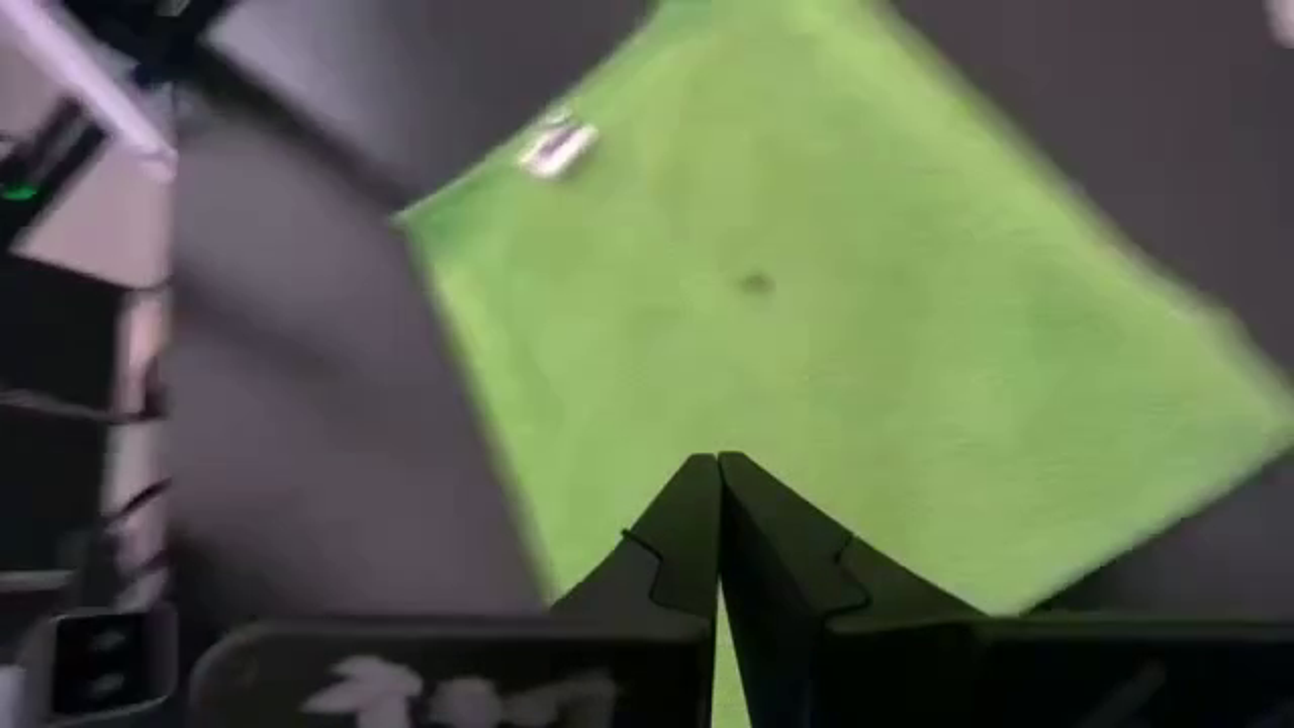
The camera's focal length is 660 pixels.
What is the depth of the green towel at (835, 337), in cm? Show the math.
Physical size ≈ 17.0 cm
Endpoints: (553, 570), (1045, 166)
Apparent size = √((1045 − 553)² + (570 − 166)²) = 637 px
Depth = focal length × physical size / apparent size = 660 × 17.0 / 637 = 17.6 cm
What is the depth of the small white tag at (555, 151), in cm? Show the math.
Physical size ≈ 2.5 cm
Endpoints: (538, 176), (577, 121)
Apparent size = √((577 − 538)² + (176 − 121)²) = 67 px
Depth = focal length × physical size / apparent size = 660 × 2.5 / 67 = 24.6 cm
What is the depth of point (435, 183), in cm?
28.1
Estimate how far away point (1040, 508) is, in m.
0.14
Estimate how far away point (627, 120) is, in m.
0.23
